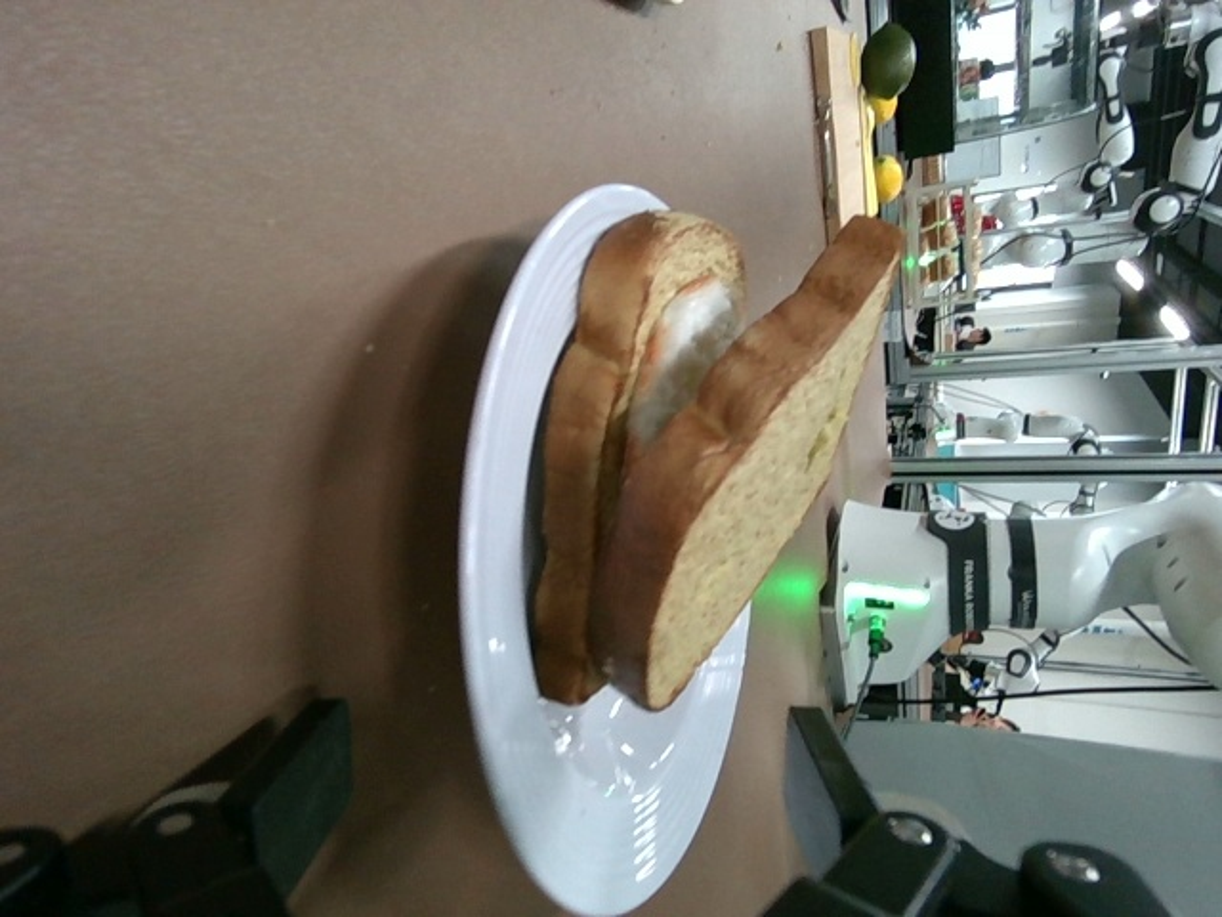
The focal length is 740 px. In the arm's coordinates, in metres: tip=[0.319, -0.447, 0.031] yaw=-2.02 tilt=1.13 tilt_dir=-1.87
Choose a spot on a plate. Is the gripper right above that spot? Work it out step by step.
Plate: at (600, 784)
Where the gripper would land: (521, 740)
Offset right in the picture ≈ 0.054 m
Offset up in the picture ≈ -0.029 m
Picture right, in the arm's axes = (cos(yaw), sin(yaw)) = (cos(-2.02), sin(-2.02)) = (-0.434, -0.901)
Picture up, in the arm's axes = (-sin(yaw), cos(yaw)) = (0.901, -0.434)
Move = offset right * picture right + offset up * picture up = 0.054 * (-0.434, -0.901) + (-0.029) * (0.901, -0.434) = (-0.050, -0.036) m
Goal = tip + move = (0.319, -0.447) + (-0.050, -0.036) = (0.269, -0.483) m
Distance to move = sqrt((-0.050)^2 + (-0.036)^2) = 0.062 m
Lined up (within 0.02 m)? 0.062 >= 0.02, so no
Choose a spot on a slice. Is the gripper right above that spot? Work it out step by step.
Slice: at (715, 497)
Where the gripper would land: (521, 740)
Offset right in the picture ≈ 0.021 m
Offset up in the picture ≈ 0.056 m
Picture right, in the arm's axes = (cos(yaw), sin(yaw)) = (cos(-2.02), sin(-2.02)) = (-0.434, -0.901)
Picture up, in the arm's axes = (-sin(yaw), cos(yaw)) = (0.901, -0.434)
Move = offset right * picture right + offset up * picture up = 0.021 * (-0.434, -0.901) + 0.056 * (0.901, -0.434) = (0.041, -0.043) m
Goal = tip + move = (0.319, -0.447) + (0.041, -0.043) = (0.360, -0.490) m
Distance to move = sqrt(0.041^2 + (-0.043)^2) = 0.059 m
Lined up (within 0.02 m)? 0.059 >= 0.02, so no
